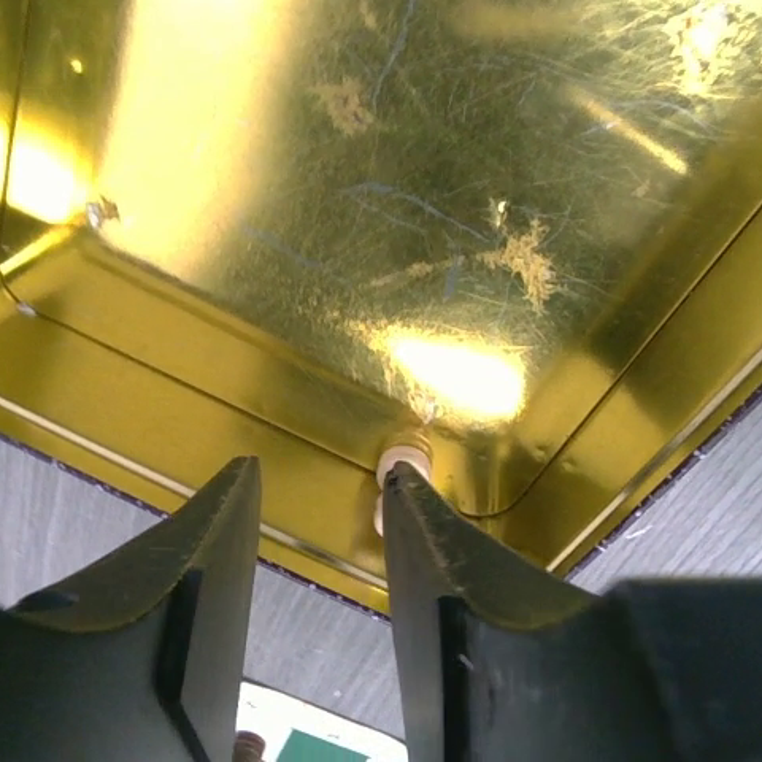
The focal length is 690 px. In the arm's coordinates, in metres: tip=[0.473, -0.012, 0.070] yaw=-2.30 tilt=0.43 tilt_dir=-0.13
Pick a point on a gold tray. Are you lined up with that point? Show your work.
Gold tray: at (296, 230)
Where the gripper would land: (367, 363)
Offset right in the picture ≈ -0.018 m
Offset up in the picture ≈ 0.037 m
Picture right, in the arm's axes = (cos(yaw), sin(yaw)) = (cos(-2.30), sin(-2.30)) = (-0.666, -0.746)
Picture up, in the arm's axes = (-sin(yaw), cos(yaw)) = (0.746, -0.666)
Move = offset right × picture right + offset up × picture up = -0.018 × (-0.666, -0.746) + 0.037 × (0.746, -0.666) = (0.040, -0.011) m
New position = tip + move = (0.473, -0.012) + (0.040, -0.011) = (0.513, -0.023) m
Distance to move = √(0.040² + (-0.011)²) = 0.041 m
Lined up (within 0.02 m)? 0.041 ≥ 0.02, so no
